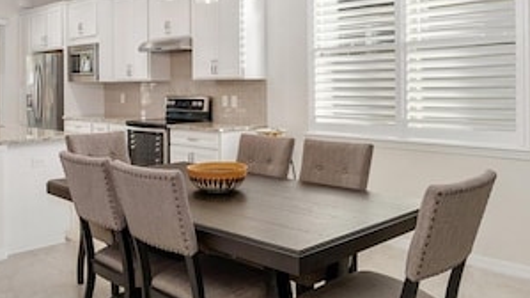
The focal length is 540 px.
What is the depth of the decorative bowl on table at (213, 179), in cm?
270.3
